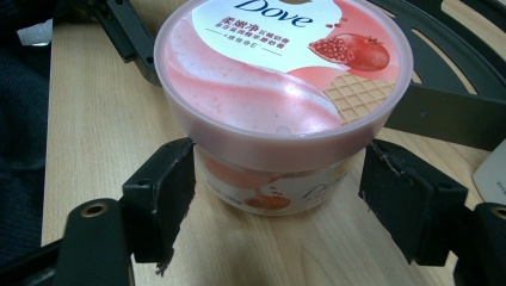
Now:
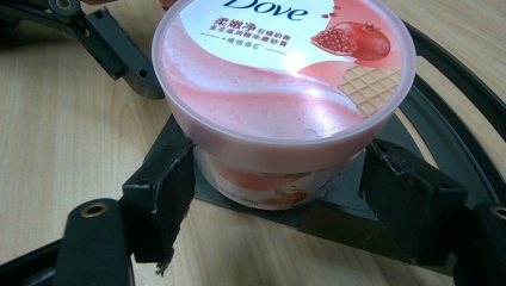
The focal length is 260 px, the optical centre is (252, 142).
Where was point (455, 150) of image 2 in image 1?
[484, 70]
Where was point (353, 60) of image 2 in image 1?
moved
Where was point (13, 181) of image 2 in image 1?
[133, 91]
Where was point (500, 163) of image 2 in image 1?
out of view
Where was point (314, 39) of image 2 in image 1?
moved
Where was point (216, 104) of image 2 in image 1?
moved
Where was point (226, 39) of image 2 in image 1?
moved
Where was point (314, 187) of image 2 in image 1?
on the gripper
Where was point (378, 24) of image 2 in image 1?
moved
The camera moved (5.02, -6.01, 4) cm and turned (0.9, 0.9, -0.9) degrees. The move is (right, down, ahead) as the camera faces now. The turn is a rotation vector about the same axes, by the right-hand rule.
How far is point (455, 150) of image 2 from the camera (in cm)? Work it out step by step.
Same point in image 1: (484, 70)
Lens distortion: small
Corrected for the turn = (484, 70) rotated by (-0.9, -0.9, 0.9) degrees = (477, 79)
Shift in y = 79 - 150 = -71 px
Pixels from centre = 79 - 142 = -63 px
Depth = (focal length × move down - pixels from centre × move ahead) / shift = (260 × (-6.01) - (-63) × 4) / (-71) = (-1562.6 - (-252)) / (-71) = -1310.6 / (-71) = 18.5 cm
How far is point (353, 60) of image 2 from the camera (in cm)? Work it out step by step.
Same point in image 1: it moved, so can't triangulate
Depth by eye ≈ 7.9 cm
